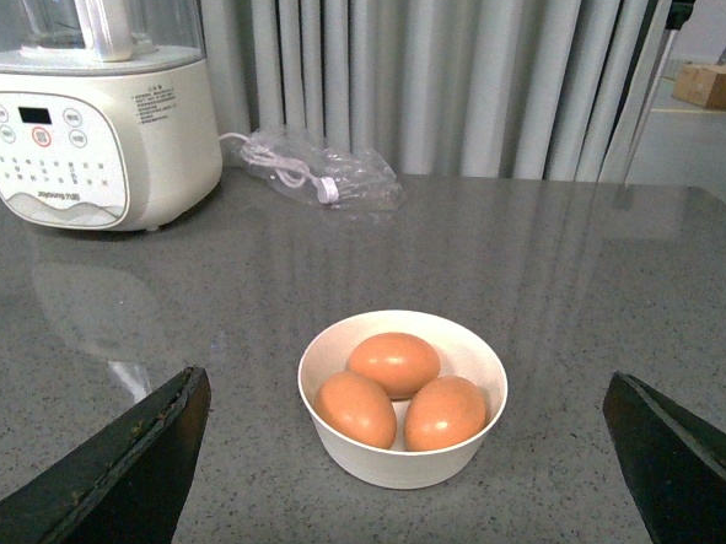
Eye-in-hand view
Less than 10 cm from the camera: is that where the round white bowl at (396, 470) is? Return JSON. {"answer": false}
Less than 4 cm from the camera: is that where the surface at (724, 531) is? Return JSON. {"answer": false}
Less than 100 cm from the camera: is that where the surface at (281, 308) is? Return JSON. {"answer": true}
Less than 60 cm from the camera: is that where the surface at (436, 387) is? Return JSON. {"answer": true}
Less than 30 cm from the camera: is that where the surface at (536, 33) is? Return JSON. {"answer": false}
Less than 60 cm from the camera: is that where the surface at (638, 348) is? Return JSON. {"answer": true}
